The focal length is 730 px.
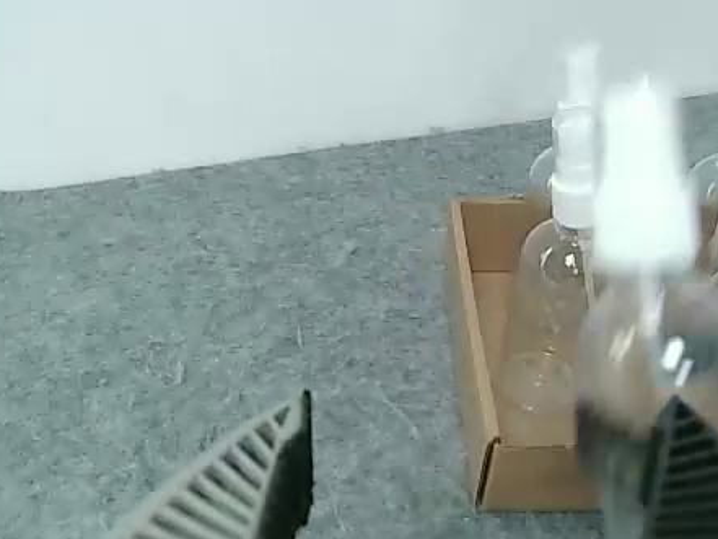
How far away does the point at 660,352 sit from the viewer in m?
0.16

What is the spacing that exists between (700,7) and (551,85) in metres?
0.12

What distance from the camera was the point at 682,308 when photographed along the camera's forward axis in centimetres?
16.0

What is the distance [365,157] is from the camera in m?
0.52

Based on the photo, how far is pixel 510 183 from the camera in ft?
1.62

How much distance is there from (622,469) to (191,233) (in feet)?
1.11

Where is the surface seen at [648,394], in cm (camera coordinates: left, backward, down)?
(-6.6, -16.4, 2.8)

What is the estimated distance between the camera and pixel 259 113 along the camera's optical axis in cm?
50.1

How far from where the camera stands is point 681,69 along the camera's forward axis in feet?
1.85

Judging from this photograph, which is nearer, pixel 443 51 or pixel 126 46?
pixel 126 46

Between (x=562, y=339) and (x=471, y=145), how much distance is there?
0.24m

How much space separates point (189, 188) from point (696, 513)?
43.5 centimetres

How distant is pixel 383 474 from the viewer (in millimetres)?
322

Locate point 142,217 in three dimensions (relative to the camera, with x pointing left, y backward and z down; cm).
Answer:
(13.4, -46.5, -3.2)

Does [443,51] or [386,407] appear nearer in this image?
[386,407]

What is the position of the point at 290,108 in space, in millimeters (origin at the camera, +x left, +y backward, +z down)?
(46, -505, -109)

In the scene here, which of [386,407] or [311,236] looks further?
[311,236]

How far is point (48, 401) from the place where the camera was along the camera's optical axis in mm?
358

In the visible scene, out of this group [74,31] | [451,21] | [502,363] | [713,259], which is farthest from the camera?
[451,21]

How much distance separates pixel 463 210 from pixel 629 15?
0.24m

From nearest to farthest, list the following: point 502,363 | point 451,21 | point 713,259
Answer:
point 713,259
point 502,363
point 451,21

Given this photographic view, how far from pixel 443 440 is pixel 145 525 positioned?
0.839 feet

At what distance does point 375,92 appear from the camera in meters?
0.51
